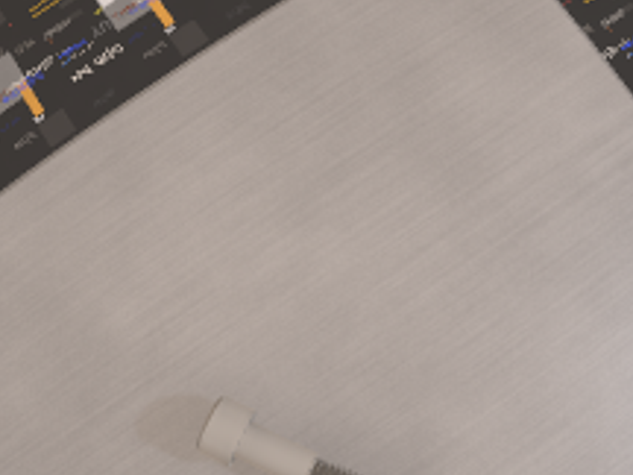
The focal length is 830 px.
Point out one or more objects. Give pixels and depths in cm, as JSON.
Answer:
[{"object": "bolt", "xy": [294, 464], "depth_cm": 15.3}]

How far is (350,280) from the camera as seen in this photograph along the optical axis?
170mm

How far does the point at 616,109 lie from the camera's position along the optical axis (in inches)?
6.92

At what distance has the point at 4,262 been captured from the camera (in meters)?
0.173

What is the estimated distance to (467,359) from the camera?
16.6cm

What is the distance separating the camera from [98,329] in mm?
169

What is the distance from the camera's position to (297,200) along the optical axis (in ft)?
0.569
